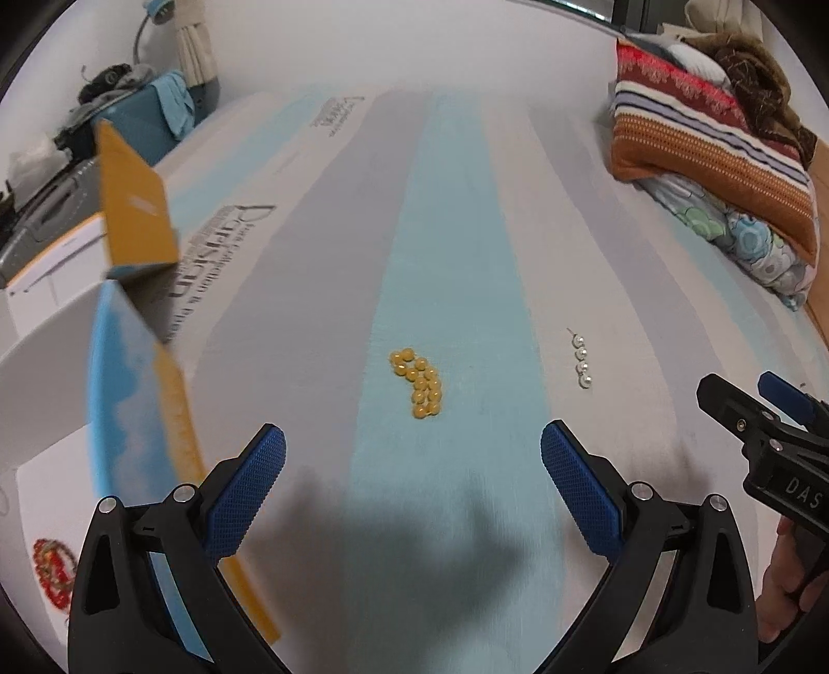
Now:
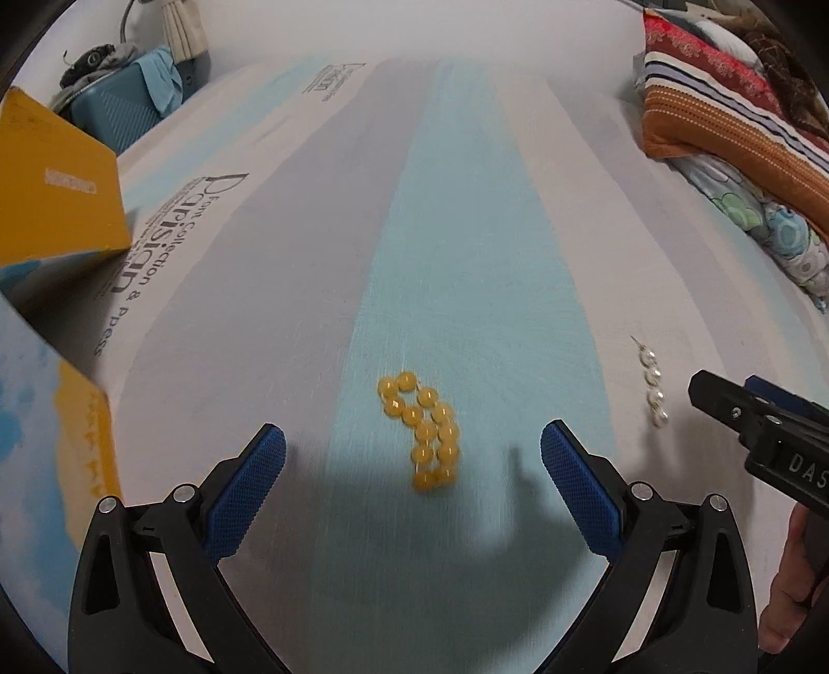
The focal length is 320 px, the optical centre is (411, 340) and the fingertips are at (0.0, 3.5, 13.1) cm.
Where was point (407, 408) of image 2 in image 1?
[408, 370]
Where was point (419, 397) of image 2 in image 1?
[416, 364]
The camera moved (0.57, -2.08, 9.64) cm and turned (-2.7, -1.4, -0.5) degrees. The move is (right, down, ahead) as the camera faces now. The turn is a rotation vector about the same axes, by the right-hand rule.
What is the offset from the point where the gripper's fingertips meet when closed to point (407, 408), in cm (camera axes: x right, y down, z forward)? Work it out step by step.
In image 1: (408, 370)
Lens distortion: small
Corrected for the turn = (408, 370) rotated by (2.7, 1.4, 0.5) degrees = (416, 355)
Shift in y = 355 - 408 = -53 px
Pixels from centre = 355 - 340 = 15 px
Depth = (focal length * move down - pixels from centre * move ahead) / shift = (320 * (-2.08) - 15 * 9.64) / (-53) = (-665.6 - 144.6) / (-53) = -810.2 / (-53) = 15.3 cm
Right of the camera = (x - centre x) * depth / focal length = (407 - 411) * 15.3 / 320 = -0.2 cm
Down from the camera = (y - centre y) * depth / focal length = (408 - 340) * 15.3 / 320 = 3.3 cm
Offset = (right, down, depth) - fingertips = (-0.2, 3.3, 15.3) - (0.0, 3.5, 13.1) = (-0.2, -0.2, 2.2) cm
Between the fingers? no
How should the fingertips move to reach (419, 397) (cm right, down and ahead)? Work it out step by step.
In image 1: (416, 364)
Lens distortion: small
Corrected for the turn = (416, 364) rotated by (2.7, 1.4, 0.5) degrees = (424, 349)
Shift in y = 349 - 397 = -48 px
Pixels from centre = 349 - 340 = 9 px
Depth = (focal length * move down - pixels from centre * move ahead) / shift = (320 * (-2.08) - 9 * 9.64) / (-48) = (-665.6 - 86.76) / (-48) = -752.36 / (-48) = 15.7 cm
Right of the camera = (x - centre x) * depth / focal length = (419 - 411) * 15.7 / 320 = 0.4 cm
Down from the camera = (y - centre y) * depth / focal length = (397 - 340) * 15.7 / 320 = 2.8 cm
Offset = (right, down, depth) - fingertips = (0.4, 2.8, 15.7) - (0.0, 3.5, 13.1) = (0.4, -0.7, 2.6) cm
Between the fingers? no
